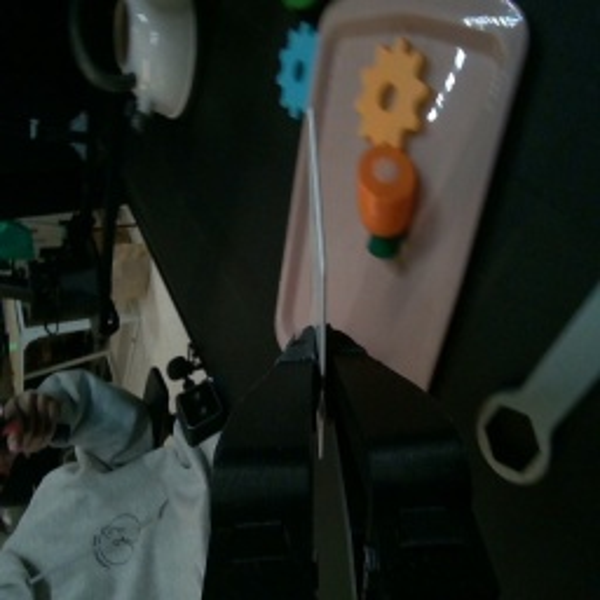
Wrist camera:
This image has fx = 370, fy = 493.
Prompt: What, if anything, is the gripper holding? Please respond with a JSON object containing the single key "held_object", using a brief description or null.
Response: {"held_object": "a thin, flat, blade-like metallic object"}

Prompt: Find the distance between the wrench near (544,399) and the salmon-pink board near (458,223). Give it in millimeters. Tell me briefly.
Response: Roughly 78 mm.

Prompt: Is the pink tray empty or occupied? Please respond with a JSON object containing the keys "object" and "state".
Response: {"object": "pink tray", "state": "occupied"}

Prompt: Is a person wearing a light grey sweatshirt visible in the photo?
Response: Yes, a person wearing a light grey sweatshirt is visible.

